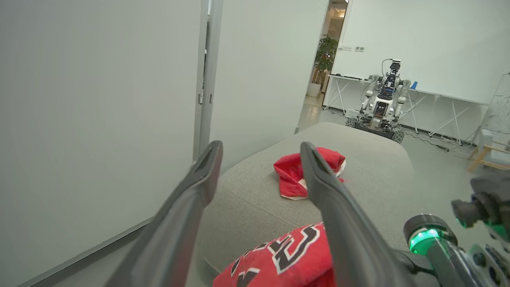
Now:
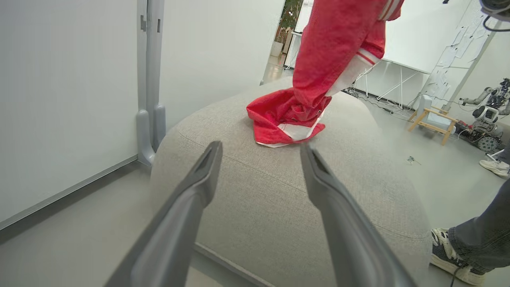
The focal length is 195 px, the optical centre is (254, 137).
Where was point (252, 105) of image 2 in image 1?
[278, 162]
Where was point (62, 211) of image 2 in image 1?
[130, 241]
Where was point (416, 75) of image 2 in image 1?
[471, 107]
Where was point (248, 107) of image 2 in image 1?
[275, 165]
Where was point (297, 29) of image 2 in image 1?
[333, 71]
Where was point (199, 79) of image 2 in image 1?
[239, 132]
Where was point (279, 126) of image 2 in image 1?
[299, 182]
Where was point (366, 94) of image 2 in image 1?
[416, 130]
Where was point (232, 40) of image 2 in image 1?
[268, 98]
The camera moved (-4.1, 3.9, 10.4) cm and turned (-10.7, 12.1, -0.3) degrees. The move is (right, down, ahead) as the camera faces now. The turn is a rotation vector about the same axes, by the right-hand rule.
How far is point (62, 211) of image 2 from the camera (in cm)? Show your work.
In image 1: (130, 241)
Lens distortion: too large to triangulate
Estimated depth ~ 49.2 cm
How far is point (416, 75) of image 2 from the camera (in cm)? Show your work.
In image 1: (471, 107)
Lens distortion: too large to triangulate
Estimated depth ~ 314.2 cm
